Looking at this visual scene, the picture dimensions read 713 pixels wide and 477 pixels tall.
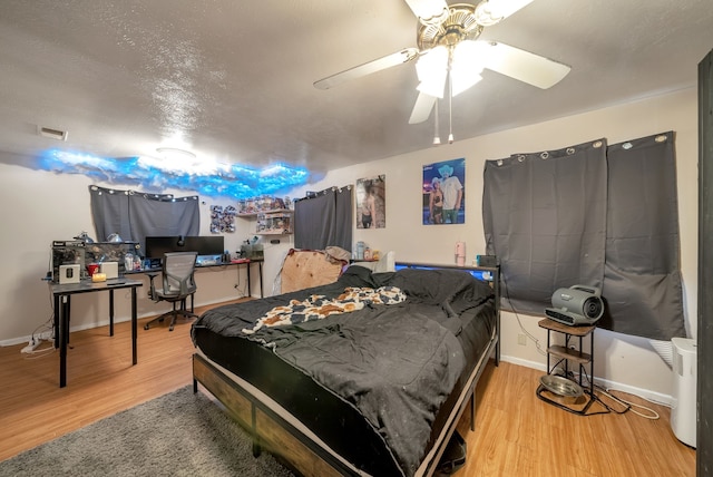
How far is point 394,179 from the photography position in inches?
138

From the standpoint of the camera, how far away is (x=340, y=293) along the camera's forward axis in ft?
8.93

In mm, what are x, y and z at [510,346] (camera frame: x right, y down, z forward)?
(1594, 1110, 2701)

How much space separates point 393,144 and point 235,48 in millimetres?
1926

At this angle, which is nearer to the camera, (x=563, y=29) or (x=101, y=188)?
(x=563, y=29)

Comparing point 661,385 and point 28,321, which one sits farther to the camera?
point 28,321

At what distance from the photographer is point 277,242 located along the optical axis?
5168mm

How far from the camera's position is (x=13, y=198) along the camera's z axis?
3.26m

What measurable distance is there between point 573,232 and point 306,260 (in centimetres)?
346

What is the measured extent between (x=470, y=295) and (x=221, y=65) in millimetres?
2656

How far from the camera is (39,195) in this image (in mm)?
3432

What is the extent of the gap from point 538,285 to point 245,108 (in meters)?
3.10

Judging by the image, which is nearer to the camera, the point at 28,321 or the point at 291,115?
the point at 291,115

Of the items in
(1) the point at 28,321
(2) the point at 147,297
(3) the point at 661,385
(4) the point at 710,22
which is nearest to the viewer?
(4) the point at 710,22

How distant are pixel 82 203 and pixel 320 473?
4.86 meters

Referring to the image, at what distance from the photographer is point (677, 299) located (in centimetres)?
193

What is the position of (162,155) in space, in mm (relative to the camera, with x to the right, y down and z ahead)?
(-2378, -1015, 3199)

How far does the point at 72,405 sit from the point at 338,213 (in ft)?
10.8

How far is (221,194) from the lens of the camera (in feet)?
17.2

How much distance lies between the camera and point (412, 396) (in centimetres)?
105

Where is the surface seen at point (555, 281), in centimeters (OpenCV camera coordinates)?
(184, 40, 242)

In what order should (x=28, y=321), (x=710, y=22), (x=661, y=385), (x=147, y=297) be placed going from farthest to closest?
1. (x=147, y=297)
2. (x=28, y=321)
3. (x=661, y=385)
4. (x=710, y=22)

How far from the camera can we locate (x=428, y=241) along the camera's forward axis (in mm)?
3209
